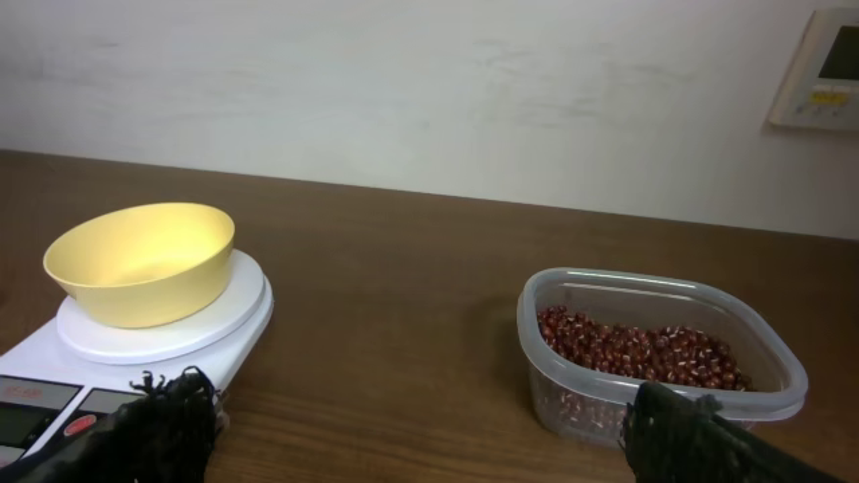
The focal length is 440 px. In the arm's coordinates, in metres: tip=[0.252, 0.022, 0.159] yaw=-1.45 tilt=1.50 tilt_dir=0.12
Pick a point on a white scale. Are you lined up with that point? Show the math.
White scale: pixel (70, 369)
Spot straight below the gripper: below the image
Offset right in the image ~ -0.232 m
Offset up in the image ~ 0.142 m
Image right, in the arm's axes = (cos(yaw), sin(yaw)) = (cos(-1.45), sin(-1.45)) = (0.121, -0.993)
Image up, in the arm's axes = (-sin(yaw), cos(yaw)) = (0.993, 0.121)
Move = offset right * image right + offset up * image up = -0.232 * (0.121, -0.993) + 0.142 * (0.993, 0.121) = (0.113, 0.248) m
Goal = tip + move = (0.252, 0.022) + (0.113, 0.248) = (0.365, 0.270) m
Distance to move = sqrt(0.113**2 + 0.248**2) = 0.273 m
Lined up (within 0.02 m)? 0.273 >= 0.02, so no
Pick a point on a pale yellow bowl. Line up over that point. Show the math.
Pale yellow bowl: pixel (138, 262)
Spot straight below the gripper: below the image
Offset right in the image ~ -0.237 m
Offset up in the image ~ 0.239 m
Image right, in the arm's axes = (cos(yaw), sin(yaw)) = (cos(-1.45), sin(-1.45)) = (0.121, -0.993)
Image up, in the arm's axes = (-sin(yaw), cos(yaw)) = (0.993, 0.121)
Move = offset right * image right + offset up * image up = -0.237 * (0.121, -0.993) + 0.239 * (0.993, 0.121) = (0.209, 0.264) m
Goal = tip + move = (0.252, 0.022) + (0.209, 0.264) = (0.461, 0.286) m
Distance to move = sqrt(0.209**2 + 0.264**2) = 0.337 m
Lined up before the move (within 0.02 m)? 0.337 >= 0.02, so no
